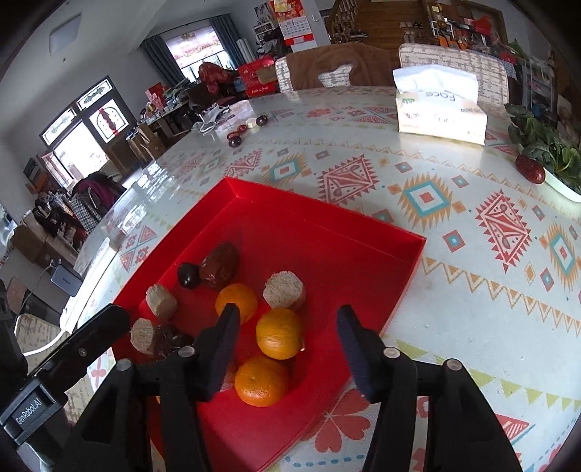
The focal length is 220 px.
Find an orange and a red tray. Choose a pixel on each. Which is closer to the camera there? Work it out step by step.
Orange: pixel (279, 338), depth ~ 12.9 cm
Red tray: pixel (327, 222), depth ~ 19.2 cm
Comparison: 12.9 < 19.2
Closer: orange
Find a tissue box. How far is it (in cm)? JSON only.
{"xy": [439, 109], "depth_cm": 20.1}
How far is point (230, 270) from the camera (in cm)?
19.3
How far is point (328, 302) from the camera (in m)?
0.161
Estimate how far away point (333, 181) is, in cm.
24.6
